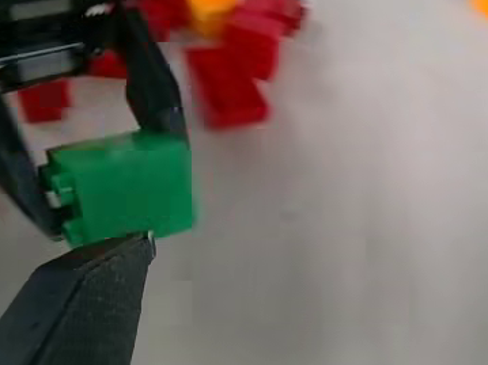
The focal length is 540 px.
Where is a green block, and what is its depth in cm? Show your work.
Location: (121, 185)
Opposite edges: (55, 194), (190, 180)
Size in pixels = sqrt((190 - 55)^2 + (194 - 180)^2) = 136 px
Physical size ≈ 4.3 cm
Depth = focal length * physical size / size in pixels = 540 * 4.3 / 136 = 17.1 cm
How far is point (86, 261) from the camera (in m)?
0.08
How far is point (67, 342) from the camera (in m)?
0.07
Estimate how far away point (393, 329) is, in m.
0.23
